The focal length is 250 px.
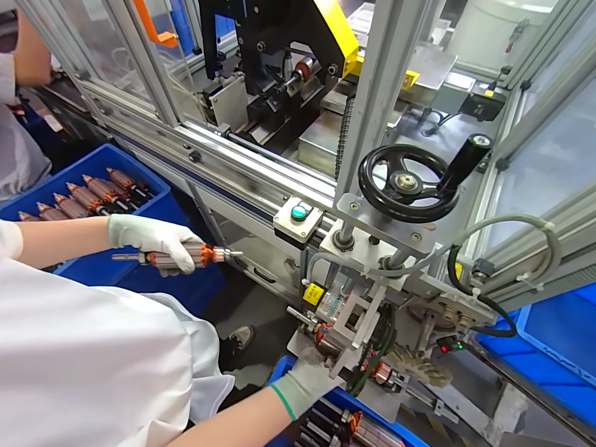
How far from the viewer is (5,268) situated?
9.51 inches

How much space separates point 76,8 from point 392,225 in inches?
49.64

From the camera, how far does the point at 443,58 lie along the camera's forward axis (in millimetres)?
688

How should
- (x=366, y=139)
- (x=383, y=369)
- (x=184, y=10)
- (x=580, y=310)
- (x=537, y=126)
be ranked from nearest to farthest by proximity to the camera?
(x=366, y=139)
(x=383, y=369)
(x=537, y=126)
(x=580, y=310)
(x=184, y=10)

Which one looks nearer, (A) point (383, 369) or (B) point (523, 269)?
(B) point (523, 269)

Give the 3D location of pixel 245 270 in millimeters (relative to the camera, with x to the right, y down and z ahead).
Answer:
(-270, 240, 1309)

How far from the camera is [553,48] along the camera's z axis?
0.80m

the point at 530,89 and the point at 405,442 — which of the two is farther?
the point at 530,89

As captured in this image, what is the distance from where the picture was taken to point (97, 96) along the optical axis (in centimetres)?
66.9

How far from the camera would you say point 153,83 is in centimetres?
51.5

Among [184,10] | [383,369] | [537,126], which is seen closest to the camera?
[383,369]

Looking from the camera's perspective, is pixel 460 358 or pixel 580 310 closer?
pixel 580 310

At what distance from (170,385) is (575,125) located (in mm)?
980

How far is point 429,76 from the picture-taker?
2.218 ft

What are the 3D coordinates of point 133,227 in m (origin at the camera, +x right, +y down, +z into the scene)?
(-0.269, 0.006, 0.418)

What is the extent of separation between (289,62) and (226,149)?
49.8 centimetres

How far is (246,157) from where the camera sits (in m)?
0.54

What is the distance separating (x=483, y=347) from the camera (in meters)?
0.68

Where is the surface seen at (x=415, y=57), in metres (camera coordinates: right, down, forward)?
(0.341, -0.485, 0.741)

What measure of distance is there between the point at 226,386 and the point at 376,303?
1.188 ft

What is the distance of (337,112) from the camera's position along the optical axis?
71.6 cm

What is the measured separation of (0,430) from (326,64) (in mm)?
715

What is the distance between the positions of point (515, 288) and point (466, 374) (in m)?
1.23
